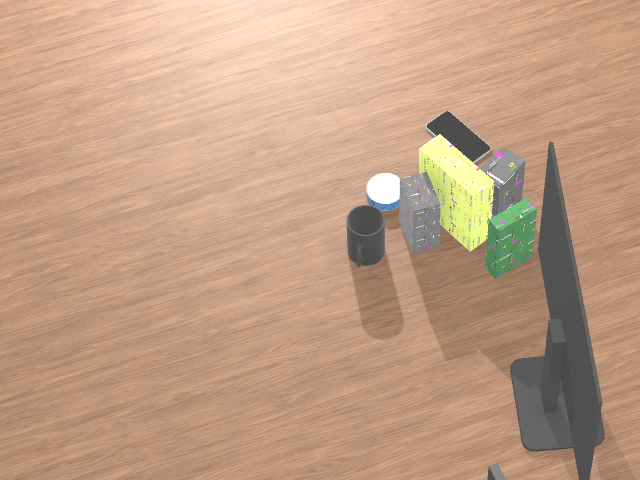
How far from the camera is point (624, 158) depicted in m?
4.576

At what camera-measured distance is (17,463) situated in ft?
13.682

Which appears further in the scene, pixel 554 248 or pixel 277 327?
pixel 277 327

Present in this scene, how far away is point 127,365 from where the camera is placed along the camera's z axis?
4.298 metres

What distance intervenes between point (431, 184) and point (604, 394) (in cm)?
57.6

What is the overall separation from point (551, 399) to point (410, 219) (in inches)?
19.99

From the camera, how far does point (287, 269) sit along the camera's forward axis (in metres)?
4.428

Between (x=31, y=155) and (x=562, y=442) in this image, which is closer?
(x=562, y=442)

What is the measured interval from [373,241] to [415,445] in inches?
18.30

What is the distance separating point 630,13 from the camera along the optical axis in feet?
15.820

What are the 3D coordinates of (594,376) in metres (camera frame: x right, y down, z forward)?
(0.493, 0.245, 3.668)

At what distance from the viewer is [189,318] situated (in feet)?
14.311

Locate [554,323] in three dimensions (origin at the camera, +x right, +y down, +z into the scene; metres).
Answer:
(0.459, 0.164, 3.997)

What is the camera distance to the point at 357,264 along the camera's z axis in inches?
171.79

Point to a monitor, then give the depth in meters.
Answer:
(568, 362), 3.966 meters

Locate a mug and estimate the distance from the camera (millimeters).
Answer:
(365, 235), 4337 millimeters

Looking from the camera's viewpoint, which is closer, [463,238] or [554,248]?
[554,248]

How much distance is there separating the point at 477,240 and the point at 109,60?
3.283 feet

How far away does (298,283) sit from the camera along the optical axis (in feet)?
14.455
